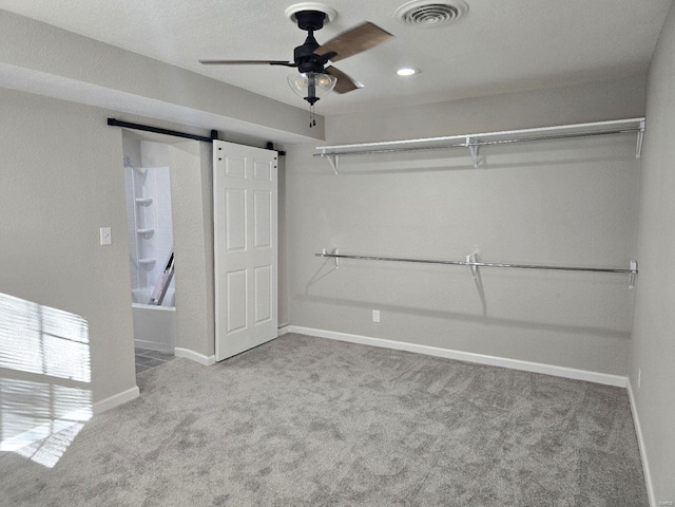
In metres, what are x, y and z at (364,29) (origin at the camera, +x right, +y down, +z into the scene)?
(0.10, -0.86, 1.73)

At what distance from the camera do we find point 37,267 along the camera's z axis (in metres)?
2.71

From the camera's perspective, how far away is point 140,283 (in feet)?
18.5

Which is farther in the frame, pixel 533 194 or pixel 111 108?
pixel 533 194

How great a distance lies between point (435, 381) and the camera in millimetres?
3568

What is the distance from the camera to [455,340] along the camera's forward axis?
409 centimetres

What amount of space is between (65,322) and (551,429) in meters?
3.12

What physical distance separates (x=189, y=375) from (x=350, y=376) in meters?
1.33

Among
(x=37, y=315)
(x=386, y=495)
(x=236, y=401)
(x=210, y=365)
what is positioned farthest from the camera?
(x=210, y=365)

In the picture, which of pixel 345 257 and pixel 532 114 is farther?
pixel 345 257

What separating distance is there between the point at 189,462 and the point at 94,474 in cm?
47

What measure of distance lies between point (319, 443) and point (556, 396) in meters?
1.80

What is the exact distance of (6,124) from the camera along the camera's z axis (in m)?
2.53

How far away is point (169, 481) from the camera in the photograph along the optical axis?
2.28 metres

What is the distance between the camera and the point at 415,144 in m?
4.10

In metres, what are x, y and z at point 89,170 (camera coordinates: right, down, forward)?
(-1.63, -0.54, 2.96)

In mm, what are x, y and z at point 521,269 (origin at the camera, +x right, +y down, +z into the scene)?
(1521, 135, 3719)

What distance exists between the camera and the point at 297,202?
15.8 feet

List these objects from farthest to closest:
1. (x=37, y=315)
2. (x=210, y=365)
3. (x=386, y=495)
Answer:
(x=210, y=365) > (x=37, y=315) > (x=386, y=495)

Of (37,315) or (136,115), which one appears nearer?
(37,315)

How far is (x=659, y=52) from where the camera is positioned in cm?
246

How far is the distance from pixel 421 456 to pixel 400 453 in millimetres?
117

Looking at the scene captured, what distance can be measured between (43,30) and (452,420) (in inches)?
125
